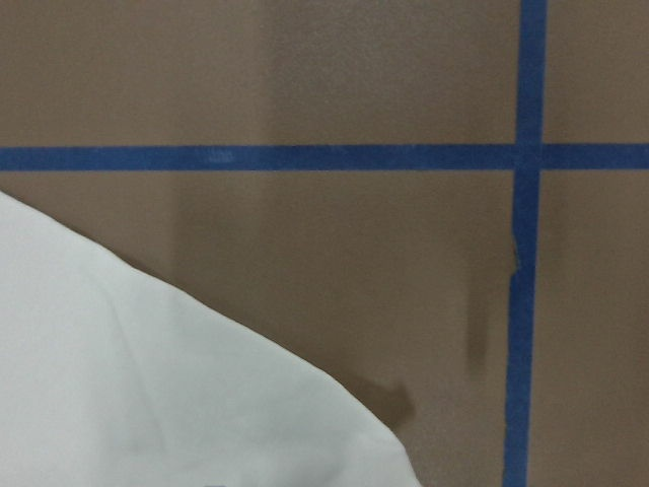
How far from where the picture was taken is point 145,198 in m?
0.193

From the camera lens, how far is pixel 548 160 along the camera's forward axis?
0.183 m

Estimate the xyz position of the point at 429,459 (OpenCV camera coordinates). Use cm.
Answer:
(4.4, 9.2, 19.9)

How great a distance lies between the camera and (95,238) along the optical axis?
19.6 centimetres

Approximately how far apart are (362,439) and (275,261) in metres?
0.079

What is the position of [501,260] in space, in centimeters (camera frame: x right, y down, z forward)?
(7.0, 0.7, 18.8)

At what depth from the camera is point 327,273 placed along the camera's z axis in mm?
192

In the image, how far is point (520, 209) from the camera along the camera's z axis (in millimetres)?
186

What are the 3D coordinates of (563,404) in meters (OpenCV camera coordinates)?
(0.098, 0.067, 0.193)

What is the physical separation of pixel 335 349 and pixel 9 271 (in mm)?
139

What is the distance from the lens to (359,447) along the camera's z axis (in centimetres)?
18.6

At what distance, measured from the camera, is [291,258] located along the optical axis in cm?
19.3

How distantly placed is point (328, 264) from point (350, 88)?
2.77 inches

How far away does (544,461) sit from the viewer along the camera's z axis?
7.70 inches

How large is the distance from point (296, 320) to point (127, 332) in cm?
7.0

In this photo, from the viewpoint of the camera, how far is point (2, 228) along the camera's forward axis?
7.59 inches

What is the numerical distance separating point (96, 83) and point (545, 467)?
9.58 inches

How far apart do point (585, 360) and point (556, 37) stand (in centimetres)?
12.8
